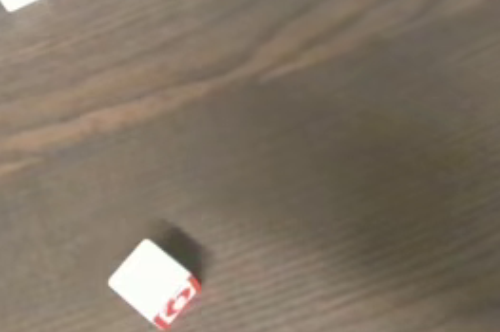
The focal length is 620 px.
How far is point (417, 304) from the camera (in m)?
0.301
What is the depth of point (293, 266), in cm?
32.0
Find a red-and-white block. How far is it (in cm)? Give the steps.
Position in the image: (153, 281)
Endpoints: (125, 259), (183, 308)
Size in the image = sqrt((183 - 125)^2 + (308 - 259)^2) = 76 px
Actual size ≈ 3.8 cm
Distance = focal length * actual size / size in the image = 620 * 3.8 / 76 = 31.0 cm
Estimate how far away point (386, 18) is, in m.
0.367
